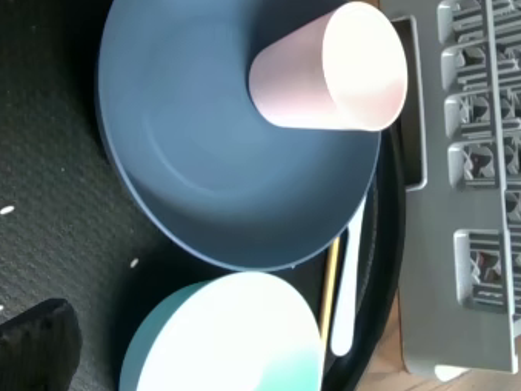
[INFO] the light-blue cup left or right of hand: left
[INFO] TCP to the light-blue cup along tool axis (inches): 6
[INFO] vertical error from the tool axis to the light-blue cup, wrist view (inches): 7 down
